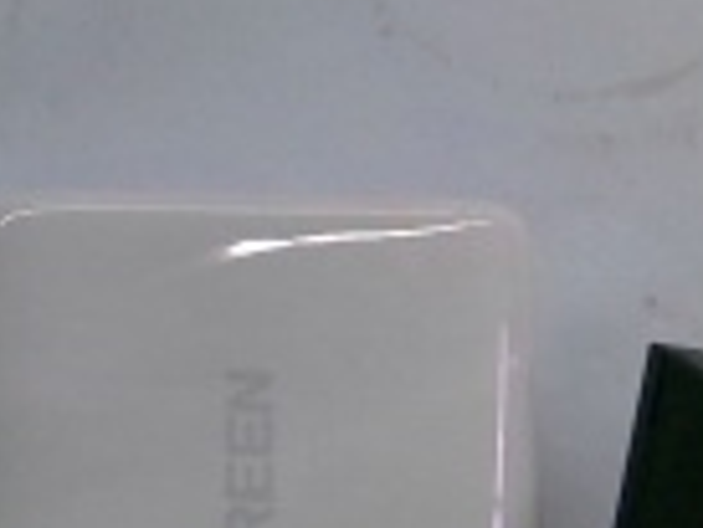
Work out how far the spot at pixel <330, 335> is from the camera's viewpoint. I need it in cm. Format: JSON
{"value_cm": 8.6}
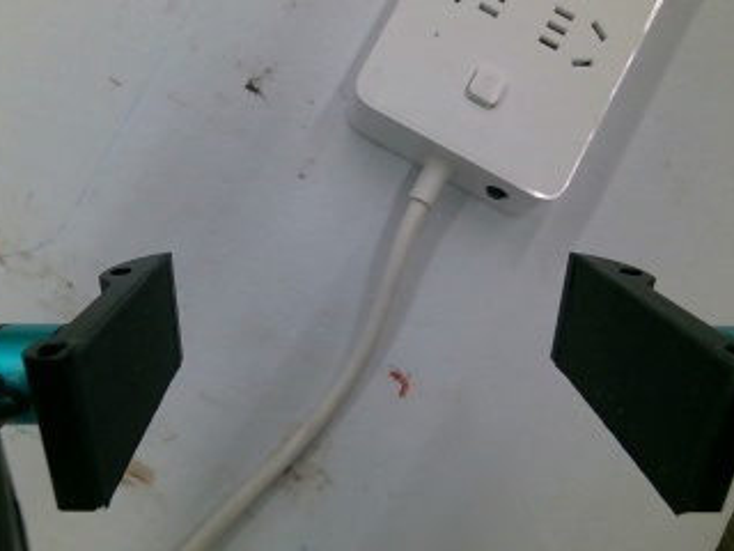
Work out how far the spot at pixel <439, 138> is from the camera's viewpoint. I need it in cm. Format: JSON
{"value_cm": 18.1}
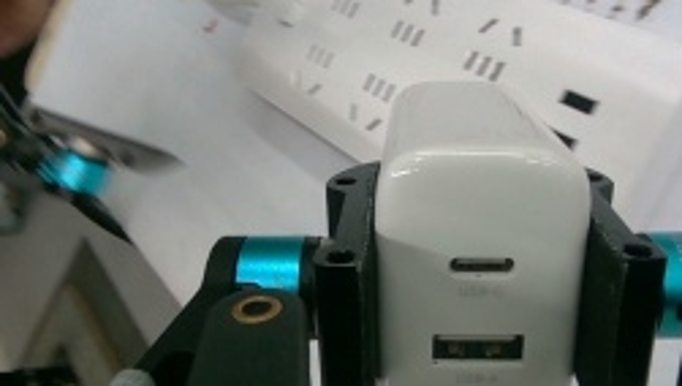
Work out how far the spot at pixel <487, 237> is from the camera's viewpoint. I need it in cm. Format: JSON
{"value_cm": 8.2}
